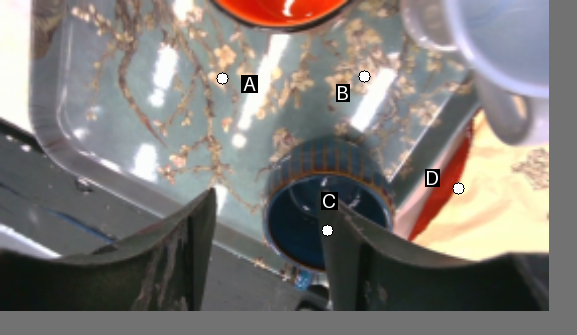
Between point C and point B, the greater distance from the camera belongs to point B.
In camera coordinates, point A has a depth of 21 cm.
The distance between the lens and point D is 20 cm.
